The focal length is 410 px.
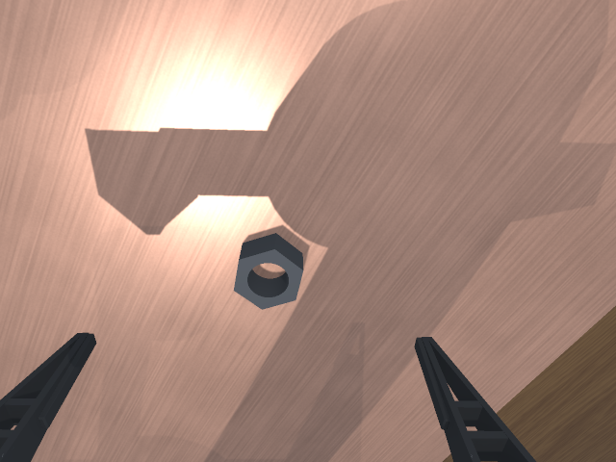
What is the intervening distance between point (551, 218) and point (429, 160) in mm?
60

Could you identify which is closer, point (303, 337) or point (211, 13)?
point (211, 13)

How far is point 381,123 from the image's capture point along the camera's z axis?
5.94 inches

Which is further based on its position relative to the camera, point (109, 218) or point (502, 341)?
point (502, 341)

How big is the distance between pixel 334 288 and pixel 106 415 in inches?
5.58

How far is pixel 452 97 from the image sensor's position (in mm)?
147

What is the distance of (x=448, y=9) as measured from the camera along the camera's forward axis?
13.4 cm

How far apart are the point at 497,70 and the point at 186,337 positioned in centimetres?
17.0

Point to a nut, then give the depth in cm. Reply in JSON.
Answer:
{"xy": [269, 287], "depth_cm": 17.5}

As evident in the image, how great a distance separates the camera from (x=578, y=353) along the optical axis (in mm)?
1267

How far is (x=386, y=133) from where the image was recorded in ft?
0.50

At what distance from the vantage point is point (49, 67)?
0.14 metres

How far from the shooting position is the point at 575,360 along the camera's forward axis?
4.198 ft

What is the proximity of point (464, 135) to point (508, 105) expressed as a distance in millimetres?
18

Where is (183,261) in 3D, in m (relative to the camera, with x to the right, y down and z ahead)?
(-0.053, 0.013, 0.175)

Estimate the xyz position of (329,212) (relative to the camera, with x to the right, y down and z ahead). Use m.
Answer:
(0.009, -0.008, 0.167)

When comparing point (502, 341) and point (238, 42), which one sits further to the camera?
point (502, 341)

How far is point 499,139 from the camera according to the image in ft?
0.51
